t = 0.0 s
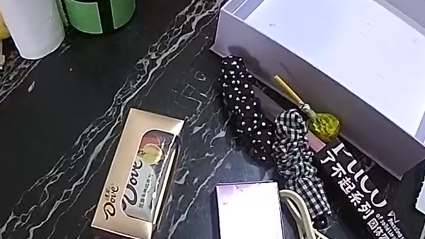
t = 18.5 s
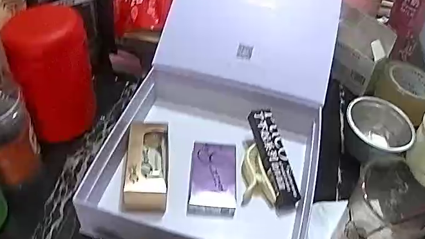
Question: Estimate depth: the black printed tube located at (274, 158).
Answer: about 44 centimetres

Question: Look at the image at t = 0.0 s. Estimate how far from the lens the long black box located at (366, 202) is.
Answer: about 30 centimetres

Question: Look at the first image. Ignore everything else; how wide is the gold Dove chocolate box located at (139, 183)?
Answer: about 4 centimetres

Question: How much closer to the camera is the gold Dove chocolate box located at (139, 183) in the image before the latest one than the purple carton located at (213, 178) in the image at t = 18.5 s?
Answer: 15 centimetres

